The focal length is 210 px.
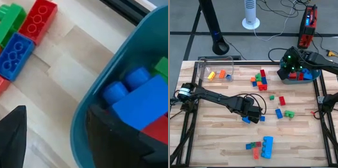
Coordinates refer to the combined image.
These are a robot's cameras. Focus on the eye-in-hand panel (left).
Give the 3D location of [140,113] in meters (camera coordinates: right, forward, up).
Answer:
(0.058, 0.240, -0.031)

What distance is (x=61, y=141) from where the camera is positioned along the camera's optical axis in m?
0.29

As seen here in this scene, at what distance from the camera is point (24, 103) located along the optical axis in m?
0.30

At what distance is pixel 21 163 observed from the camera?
3.31 inches

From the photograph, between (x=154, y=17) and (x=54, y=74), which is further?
(x=54, y=74)

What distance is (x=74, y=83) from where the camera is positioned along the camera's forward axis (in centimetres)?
30.7

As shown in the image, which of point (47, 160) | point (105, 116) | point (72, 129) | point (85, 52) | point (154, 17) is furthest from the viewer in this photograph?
point (85, 52)

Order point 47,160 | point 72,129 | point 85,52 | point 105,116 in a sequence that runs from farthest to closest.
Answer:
point 85,52, point 47,160, point 72,129, point 105,116

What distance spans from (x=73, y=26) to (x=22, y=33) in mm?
79

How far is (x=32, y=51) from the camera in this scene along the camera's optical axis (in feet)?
1.00

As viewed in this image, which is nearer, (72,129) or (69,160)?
(72,129)

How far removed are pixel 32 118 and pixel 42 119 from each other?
0.049 ft

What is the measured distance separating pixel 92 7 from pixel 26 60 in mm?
130

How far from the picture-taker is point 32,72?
0.30 meters

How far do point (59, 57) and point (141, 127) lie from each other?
0.15 meters

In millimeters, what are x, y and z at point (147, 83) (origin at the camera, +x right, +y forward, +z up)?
(67, 246, 1)

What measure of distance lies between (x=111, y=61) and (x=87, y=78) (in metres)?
0.12

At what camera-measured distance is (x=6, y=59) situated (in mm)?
289

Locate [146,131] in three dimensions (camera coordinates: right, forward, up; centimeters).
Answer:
(7.2, 26.8, -5.7)

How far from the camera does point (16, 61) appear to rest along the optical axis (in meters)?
0.29

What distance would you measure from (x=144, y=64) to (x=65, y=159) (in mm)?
170

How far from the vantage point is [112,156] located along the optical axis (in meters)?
0.08

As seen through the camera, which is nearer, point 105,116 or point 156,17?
point 105,116
